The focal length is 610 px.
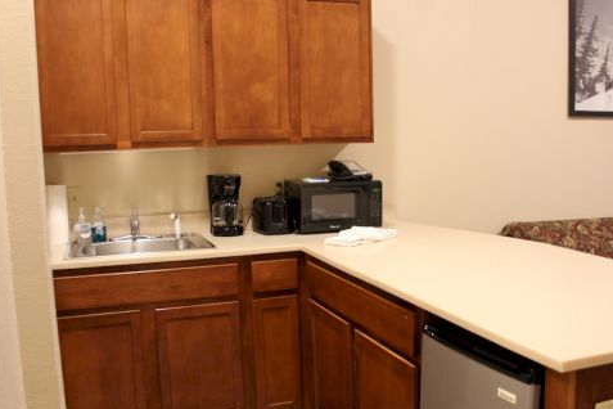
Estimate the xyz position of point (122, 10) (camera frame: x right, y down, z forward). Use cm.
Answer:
(-80, -84, 268)

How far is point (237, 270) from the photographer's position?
8.68 feet

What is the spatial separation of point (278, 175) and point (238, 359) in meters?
1.05

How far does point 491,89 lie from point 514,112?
8.6 inches

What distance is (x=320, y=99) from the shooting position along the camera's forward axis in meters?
2.97

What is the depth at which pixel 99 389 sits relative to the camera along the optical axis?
2543 millimetres

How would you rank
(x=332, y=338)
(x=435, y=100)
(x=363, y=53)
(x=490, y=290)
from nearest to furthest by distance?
1. (x=490, y=290)
2. (x=332, y=338)
3. (x=363, y=53)
4. (x=435, y=100)

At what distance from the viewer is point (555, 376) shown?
1.27m

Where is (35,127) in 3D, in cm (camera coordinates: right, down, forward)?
(-63, -18, 142)

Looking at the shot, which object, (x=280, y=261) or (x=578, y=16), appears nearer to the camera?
(x=280, y=261)

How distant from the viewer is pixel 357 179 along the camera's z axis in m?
3.03

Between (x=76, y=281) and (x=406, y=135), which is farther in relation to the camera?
(x=406, y=135)

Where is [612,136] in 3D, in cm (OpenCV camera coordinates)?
(203, -45, 397)

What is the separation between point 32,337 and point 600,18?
3.77 meters

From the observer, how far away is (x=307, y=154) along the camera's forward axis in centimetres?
334

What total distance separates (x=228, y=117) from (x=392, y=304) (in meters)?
1.34

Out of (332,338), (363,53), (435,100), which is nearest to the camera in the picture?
(332,338)

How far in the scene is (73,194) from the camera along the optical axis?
118 inches

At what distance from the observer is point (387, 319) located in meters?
1.96

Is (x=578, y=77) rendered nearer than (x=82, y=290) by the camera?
No

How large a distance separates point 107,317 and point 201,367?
46cm

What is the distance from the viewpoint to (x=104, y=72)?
106 inches

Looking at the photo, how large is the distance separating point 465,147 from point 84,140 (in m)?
2.16
